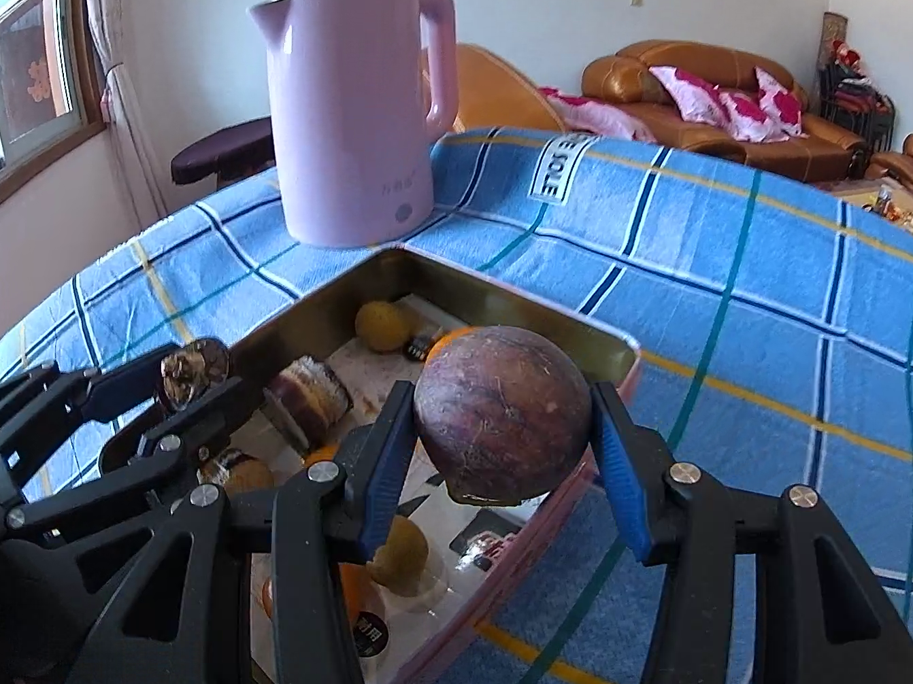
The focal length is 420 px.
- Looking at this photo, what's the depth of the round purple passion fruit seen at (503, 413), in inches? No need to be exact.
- The round purple passion fruit seen at (503, 413) sits about 4 inches away.
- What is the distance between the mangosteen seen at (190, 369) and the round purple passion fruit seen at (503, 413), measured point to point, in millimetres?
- roughly 118 millimetres
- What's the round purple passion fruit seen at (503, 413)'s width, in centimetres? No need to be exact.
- Maybe 4 centimetres.
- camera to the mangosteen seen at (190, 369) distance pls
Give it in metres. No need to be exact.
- Roughly 0.12 metres from the viewpoint.
